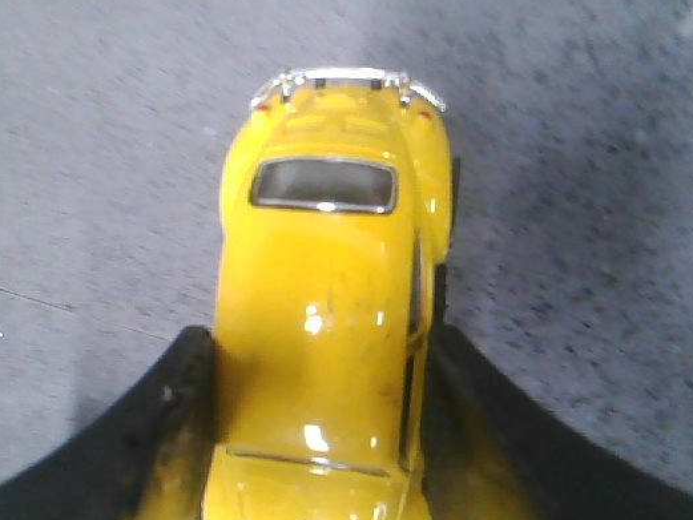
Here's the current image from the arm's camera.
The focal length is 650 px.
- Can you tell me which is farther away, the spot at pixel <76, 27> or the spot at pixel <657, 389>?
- Of the pair the spot at pixel <76, 27> and the spot at pixel <657, 389>, the one farther out is the spot at pixel <76, 27>.
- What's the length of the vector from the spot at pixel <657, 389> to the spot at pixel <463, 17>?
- The actual distance between the spot at pixel <657, 389> and the spot at pixel <463, 17> is close to 0.123m.
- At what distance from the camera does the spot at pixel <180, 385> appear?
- As far as I can tell, the spot at pixel <180, 385> is 0.090m from the camera.
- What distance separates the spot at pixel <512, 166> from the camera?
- Measured from the camera, the spot at pixel <512, 166> is 0.202m away.
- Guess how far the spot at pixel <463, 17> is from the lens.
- The spot at pixel <463, 17> is at a depth of 0.208m.
